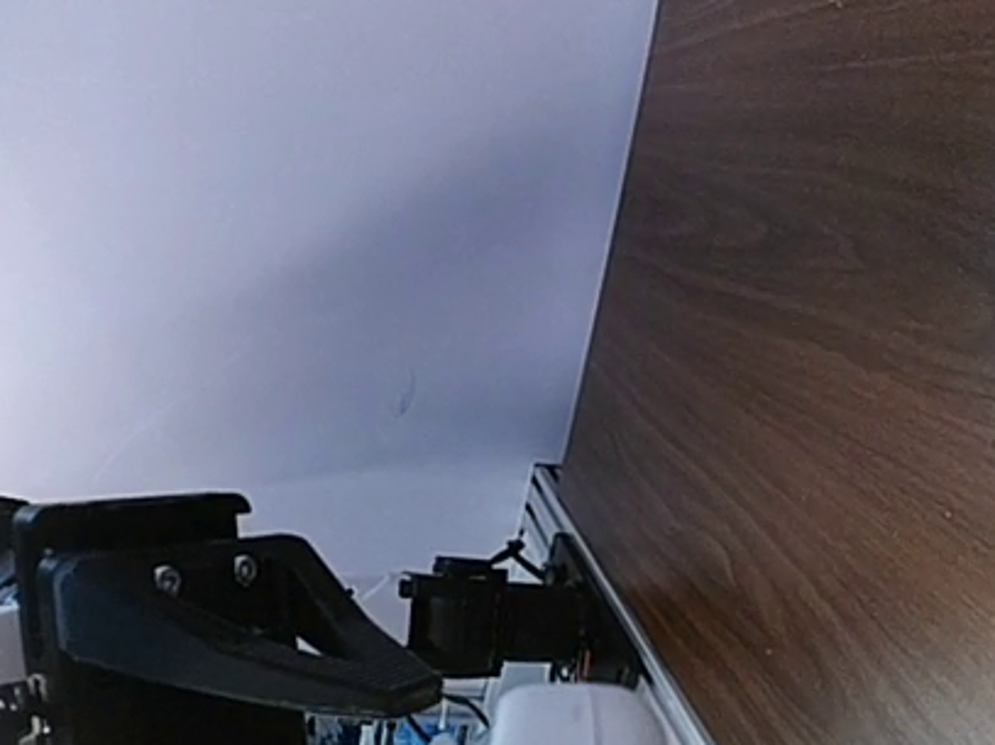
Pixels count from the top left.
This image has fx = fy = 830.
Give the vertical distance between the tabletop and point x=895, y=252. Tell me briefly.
Point x=895, y=252 is 0.0 in above the tabletop.
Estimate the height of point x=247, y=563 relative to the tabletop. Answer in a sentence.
Relative to the tabletop, the height of point x=247, y=563 is 9.8 in.
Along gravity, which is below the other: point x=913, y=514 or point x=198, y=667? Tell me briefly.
The one that's lower is point x=913, y=514.
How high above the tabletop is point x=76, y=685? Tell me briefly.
Measured up from the tabletop, point x=76, y=685 is at 11.2 in.
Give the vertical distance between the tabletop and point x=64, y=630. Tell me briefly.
Point x=64, y=630 is 11.3 in above the tabletop.
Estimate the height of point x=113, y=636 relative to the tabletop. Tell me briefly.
Point x=113, y=636 is 10.8 in above the tabletop.
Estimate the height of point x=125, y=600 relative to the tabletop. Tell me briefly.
Measured up from the tabletop, point x=125, y=600 is at 10.7 in.
